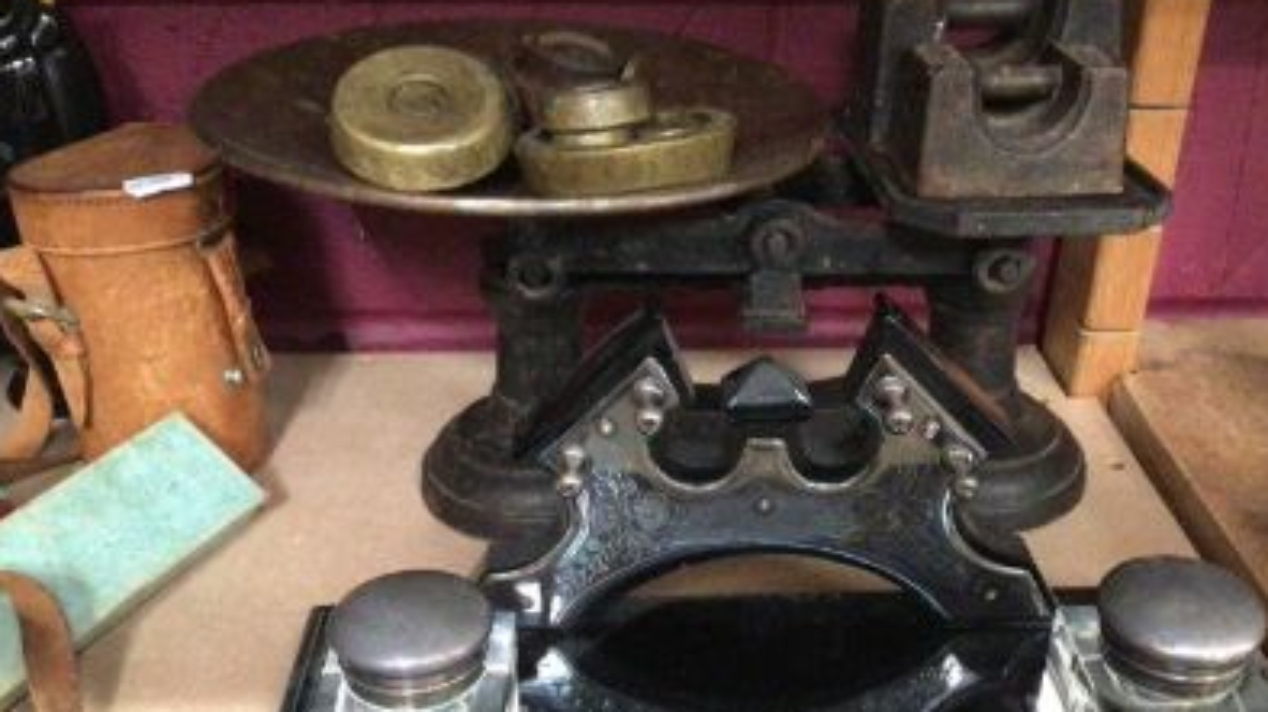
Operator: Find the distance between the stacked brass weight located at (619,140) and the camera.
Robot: 896 mm
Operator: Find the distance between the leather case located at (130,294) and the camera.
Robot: 1049 mm
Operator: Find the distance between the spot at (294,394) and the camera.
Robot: 1223 mm
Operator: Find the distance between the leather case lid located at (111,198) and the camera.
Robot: 1020 mm
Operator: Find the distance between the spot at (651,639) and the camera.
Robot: 953 mm
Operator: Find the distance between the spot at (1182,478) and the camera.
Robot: 1101 mm
